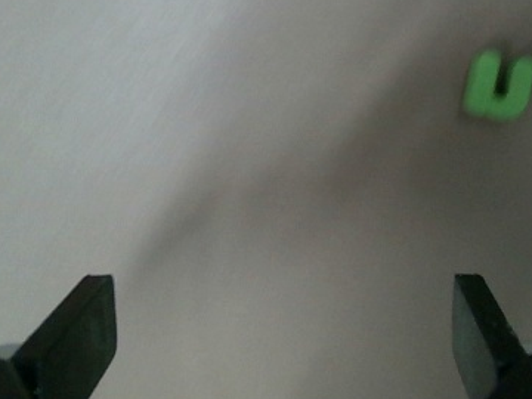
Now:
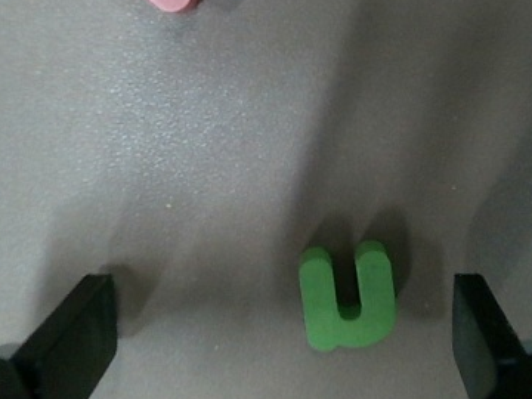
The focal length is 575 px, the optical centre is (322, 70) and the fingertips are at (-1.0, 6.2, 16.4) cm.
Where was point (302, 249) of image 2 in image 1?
[477, 49]
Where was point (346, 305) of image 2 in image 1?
[498, 91]
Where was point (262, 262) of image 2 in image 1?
[449, 50]
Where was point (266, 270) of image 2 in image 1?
[448, 57]
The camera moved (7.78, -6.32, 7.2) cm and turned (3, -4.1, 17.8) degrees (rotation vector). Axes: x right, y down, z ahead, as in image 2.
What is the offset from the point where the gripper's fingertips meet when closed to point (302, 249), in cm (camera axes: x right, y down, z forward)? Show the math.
Match in image 1: (477, 49)
Lens distortion: small
Corrected for the turn = (477, 49) rotated by (-3, 4.1, -17.8) degrees = (511, 25)
Disparity in y = 25 - 249 = -224 px
Pixels from centre = 25 - 70 = -45 px
Depth = (focal length · move down - pixels from centre · move ahead) / disparity = (575 · (-6.32) - (-45) · 7.2) / (-224) = (-3634 - (-324)) / (-224) = -3310 / (-224) = 14.8 cm
Right of the camera = (x - centre x) · depth / focal length = (302 - 322) · 14.8 / 575 = -0.5 cm
Down from the camera = (y - centre y) · depth / focal length = (249 - 70) · 14.8 / 575 = 4.6 cm
From the fingertips = (right, down, depth) - fingertips = (-0.5, 4.6, 14.8) - (-1.0, 6.2, 16.4) = (0.5, -1.6, -1.6) cm
Is that point where the fingertips would close? maybe
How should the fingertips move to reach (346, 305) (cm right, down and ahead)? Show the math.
Match in image 1: (498, 91)
Lens distortion: small
Corrected for the turn = (498, 91) rotated by (-3, 4.1, -17.8) degrees = (546, 59)
Disparity in y = 59 - 305 = -246 px
Pixels from centre = 59 - 70 = -11 px
Depth = (focal length · move down - pixels from centre · move ahead) / disparity = (575 · (-6.32) - (-11) · 7.2) / (-246) = (-3634 - (-79.2)) / (-246) = -3554.8 / (-246) = 14.5 cm
Right of the camera = (x - centre x) · depth / focal length = (346 - 322) · 14.5 / 575 = 0.6 cm
Down from the camera = (y - centre y) · depth / focal length = (305 - 70) · 14.5 / 575 = 5.9 cm
From the fingertips = (right, down, depth) - fingertips = (0.6, 5.9, 14.5) - (-1.0, 6.2, 16.4) = (1.6, -0.3, -1.9) cm
Is that point where the fingertips would close? yes
